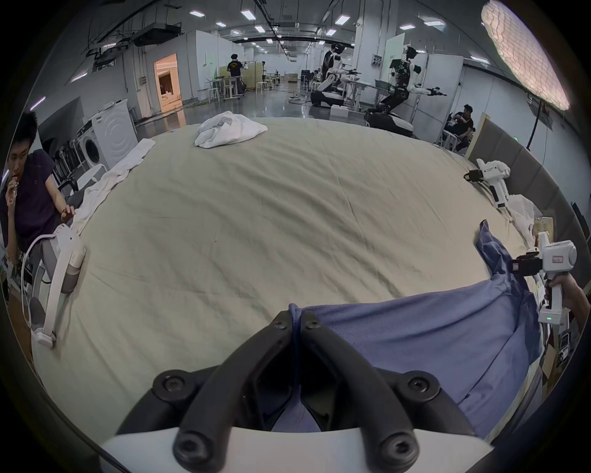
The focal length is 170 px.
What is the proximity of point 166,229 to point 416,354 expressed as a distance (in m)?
0.387

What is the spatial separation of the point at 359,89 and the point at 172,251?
14.286 ft

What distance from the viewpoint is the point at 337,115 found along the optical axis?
8.570 feet

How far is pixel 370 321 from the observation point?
15.8 centimetres

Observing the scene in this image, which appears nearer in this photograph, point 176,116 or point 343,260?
point 343,260

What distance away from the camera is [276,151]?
408mm

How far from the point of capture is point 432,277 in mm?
205

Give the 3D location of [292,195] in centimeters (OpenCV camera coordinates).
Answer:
(-0.5, -7.1, 29.4)

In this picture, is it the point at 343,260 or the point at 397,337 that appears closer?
the point at 397,337

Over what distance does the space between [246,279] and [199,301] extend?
0.063m

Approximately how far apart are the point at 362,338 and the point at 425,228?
0.802 ft

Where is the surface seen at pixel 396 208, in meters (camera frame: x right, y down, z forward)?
(0.193, -0.055, 0.295)

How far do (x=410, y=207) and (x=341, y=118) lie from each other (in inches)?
119.35

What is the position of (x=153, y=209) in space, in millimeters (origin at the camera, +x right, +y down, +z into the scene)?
(-280, -54, 265)

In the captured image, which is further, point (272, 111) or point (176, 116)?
point (176, 116)

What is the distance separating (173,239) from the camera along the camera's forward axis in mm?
225

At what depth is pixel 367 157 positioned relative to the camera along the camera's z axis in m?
0.429

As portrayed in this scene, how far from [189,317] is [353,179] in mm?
369

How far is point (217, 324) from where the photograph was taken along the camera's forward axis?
16.1cm

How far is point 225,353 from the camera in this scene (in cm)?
14.3

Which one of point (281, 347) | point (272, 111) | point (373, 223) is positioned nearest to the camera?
point (281, 347)

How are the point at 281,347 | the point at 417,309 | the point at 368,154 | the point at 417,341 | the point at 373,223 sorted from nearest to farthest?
1. the point at 281,347
2. the point at 417,341
3. the point at 417,309
4. the point at 373,223
5. the point at 368,154

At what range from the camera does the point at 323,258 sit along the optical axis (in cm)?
22.0
